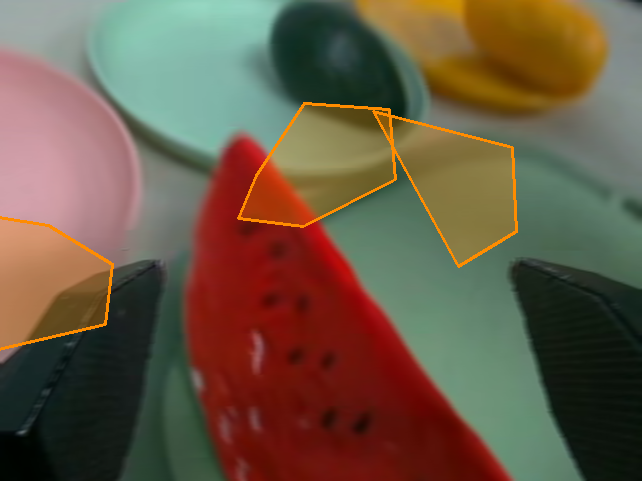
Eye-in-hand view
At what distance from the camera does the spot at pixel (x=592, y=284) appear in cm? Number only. 8.1
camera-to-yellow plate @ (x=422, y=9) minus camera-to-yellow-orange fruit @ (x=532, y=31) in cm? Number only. 7.4
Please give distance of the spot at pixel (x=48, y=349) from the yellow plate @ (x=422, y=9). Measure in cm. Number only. 43.2
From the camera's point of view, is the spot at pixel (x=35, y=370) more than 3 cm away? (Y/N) Y
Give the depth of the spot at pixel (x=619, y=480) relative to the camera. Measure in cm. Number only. 7.2
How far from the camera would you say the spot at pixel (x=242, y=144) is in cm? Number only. 14.3
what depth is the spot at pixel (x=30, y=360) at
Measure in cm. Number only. 6.2
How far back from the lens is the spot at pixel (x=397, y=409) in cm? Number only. 11.2
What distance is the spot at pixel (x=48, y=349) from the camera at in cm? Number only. 6.3
